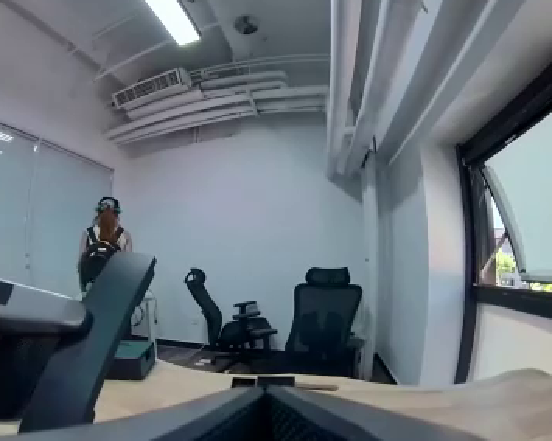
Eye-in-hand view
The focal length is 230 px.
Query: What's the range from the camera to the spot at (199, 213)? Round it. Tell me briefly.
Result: Approximately 9 feet.
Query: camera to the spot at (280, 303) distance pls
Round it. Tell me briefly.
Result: Estimated at 8 feet.
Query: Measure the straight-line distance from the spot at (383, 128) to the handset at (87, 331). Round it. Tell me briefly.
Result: approx 6 feet
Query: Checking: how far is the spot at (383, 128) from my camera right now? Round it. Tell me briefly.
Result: Looks like 5 feet.
